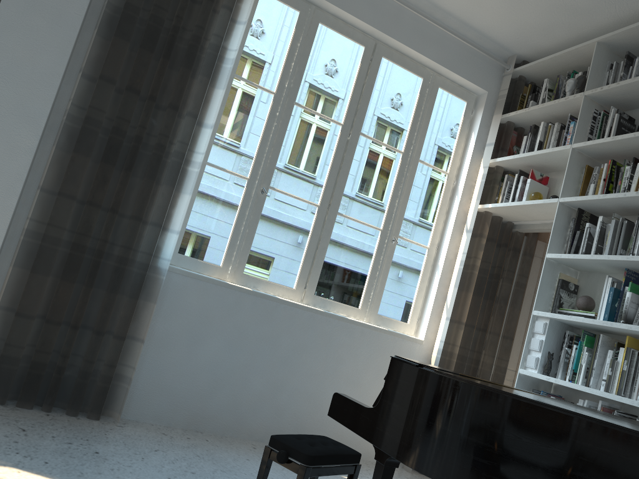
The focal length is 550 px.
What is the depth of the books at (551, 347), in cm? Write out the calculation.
Opposite edges: (555, 320), (532, 372)
Physical span: about 34.9 cm
Span in the image = sqrt((555 - 532)^2 + (372 - 320)^2) = 57 px
Distance from the camera = focal length * physical span / span in the image = 550 * 34.9 / 57 = 336.8 cm
